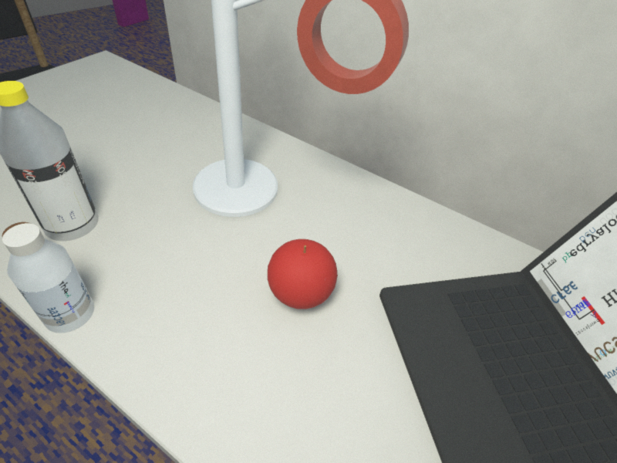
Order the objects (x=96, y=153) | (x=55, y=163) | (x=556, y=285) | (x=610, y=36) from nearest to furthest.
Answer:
(x=55, y=163)
(x=556, y=285)
(x=610, y=36)
(x=96, y=153)

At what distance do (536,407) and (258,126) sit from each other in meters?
0.614

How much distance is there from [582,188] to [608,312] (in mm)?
333

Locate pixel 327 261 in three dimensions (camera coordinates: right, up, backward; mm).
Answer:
(21, -34, -463)

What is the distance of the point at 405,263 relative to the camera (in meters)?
0.562

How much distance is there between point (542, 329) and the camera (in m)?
0.490

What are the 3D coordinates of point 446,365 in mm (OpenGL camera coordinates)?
(152, -147, -448)

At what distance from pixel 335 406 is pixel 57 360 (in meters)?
1.165

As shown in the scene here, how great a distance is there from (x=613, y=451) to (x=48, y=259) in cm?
57.7

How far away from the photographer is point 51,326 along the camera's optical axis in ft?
1.450

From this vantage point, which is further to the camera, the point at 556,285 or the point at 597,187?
the point at 597,187

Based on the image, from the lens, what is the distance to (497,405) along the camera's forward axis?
1.382 ft

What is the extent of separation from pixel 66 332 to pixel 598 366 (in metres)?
0.589

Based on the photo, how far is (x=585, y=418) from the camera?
0.418 meters

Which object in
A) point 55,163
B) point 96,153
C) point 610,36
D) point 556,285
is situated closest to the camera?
point 55,163

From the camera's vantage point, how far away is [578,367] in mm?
458

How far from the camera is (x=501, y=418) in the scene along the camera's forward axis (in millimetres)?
412

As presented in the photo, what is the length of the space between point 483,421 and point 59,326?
45.4cm

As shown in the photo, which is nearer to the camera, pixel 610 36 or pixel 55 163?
pixel 55 163

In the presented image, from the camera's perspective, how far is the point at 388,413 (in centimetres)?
41.9

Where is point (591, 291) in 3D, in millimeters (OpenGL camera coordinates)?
(327, -69, -471)

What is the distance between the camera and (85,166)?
0.653 meters

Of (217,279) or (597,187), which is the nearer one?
(217,279)
